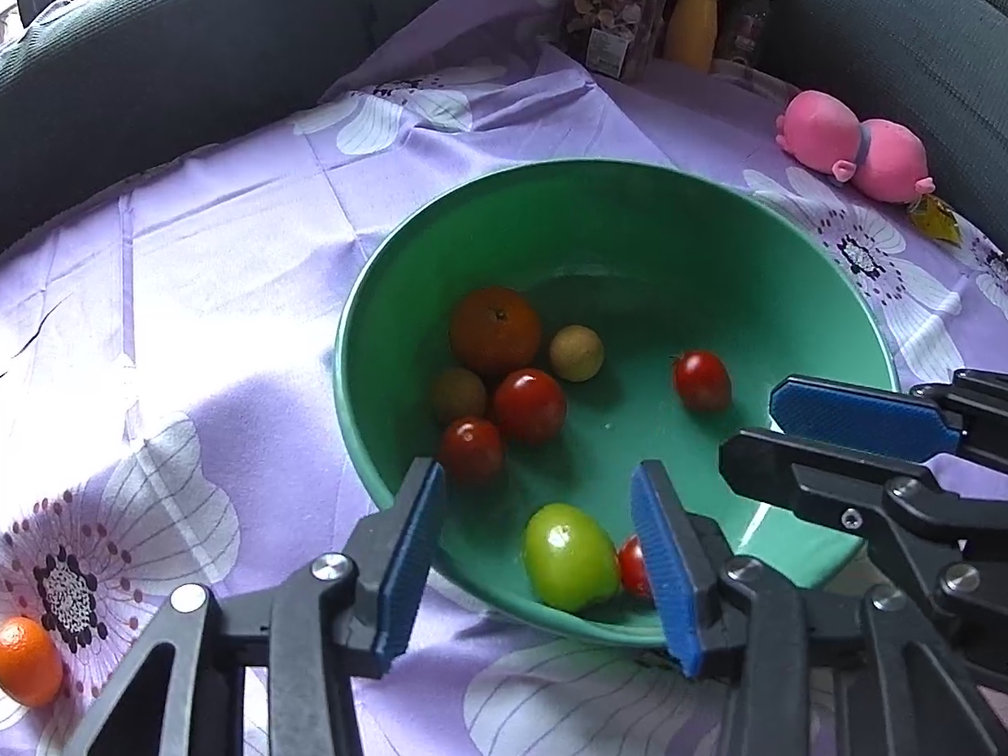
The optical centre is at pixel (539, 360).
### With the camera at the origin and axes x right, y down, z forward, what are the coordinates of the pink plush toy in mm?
(336, -197, 399)

